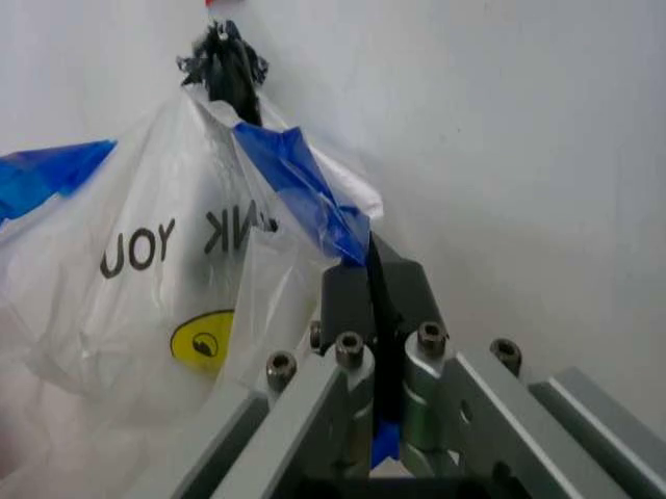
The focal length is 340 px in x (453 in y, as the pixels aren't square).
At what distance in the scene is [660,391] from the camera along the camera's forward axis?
0.383 metres

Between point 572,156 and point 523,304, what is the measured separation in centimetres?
13.4

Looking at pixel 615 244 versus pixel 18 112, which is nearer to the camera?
pixel 615 244

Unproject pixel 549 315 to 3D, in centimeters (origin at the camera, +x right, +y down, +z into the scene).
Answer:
(26.2, 5.6, 39.6)

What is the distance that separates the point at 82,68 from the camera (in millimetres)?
493

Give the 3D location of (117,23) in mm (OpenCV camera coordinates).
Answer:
(-295, -239, 462)

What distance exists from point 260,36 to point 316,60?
0.076 meters

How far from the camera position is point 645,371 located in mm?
382

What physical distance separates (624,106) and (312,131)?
330 millimetres

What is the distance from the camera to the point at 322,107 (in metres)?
0.414

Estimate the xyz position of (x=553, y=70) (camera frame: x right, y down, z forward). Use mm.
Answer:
(231, -141, 343)

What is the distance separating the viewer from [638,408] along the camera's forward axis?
393 millimetres

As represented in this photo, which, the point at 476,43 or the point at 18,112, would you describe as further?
the point at 18,112

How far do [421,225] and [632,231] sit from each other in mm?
219

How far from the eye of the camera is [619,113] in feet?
1.104

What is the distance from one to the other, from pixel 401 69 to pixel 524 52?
0.127 meters

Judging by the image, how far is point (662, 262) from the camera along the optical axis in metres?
0.355

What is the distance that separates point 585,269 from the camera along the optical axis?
1.232ft

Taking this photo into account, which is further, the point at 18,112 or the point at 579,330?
the point at 18,112

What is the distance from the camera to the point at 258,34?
415mm

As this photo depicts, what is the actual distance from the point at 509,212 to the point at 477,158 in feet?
0.196
